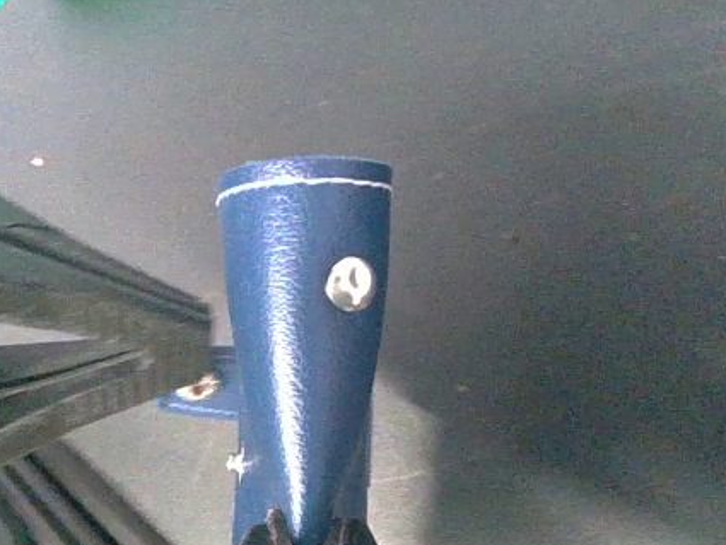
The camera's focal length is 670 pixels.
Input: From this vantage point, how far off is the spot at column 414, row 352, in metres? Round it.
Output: 0.19 metres.
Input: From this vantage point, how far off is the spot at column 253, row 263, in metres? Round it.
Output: 0.09 metres.
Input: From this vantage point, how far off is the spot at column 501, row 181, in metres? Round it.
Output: 0.19 metres.
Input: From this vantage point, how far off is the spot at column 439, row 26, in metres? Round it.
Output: 0.21 metres.
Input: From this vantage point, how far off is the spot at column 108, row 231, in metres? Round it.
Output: 0.29 metres.
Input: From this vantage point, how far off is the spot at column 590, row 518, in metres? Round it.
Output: 0.16 metres.
